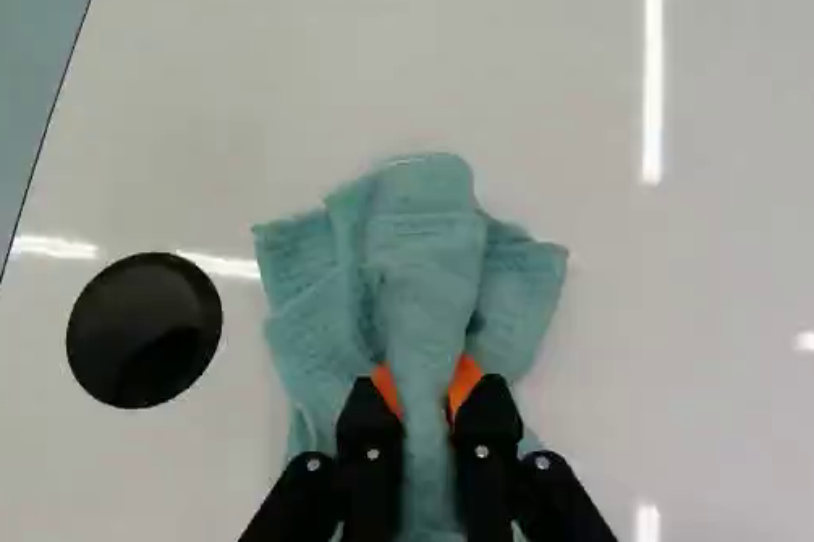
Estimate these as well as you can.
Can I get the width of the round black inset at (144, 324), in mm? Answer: 90
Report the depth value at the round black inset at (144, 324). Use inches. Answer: 8.7
